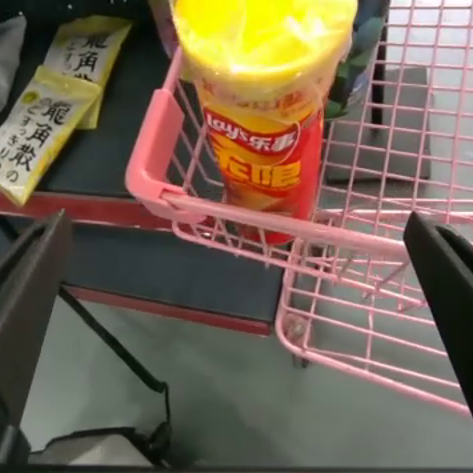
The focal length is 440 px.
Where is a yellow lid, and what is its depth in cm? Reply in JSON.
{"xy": [259, 40], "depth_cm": 15.5}
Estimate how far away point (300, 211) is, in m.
0.290
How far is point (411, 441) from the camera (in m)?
0.786
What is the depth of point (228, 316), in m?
0.856
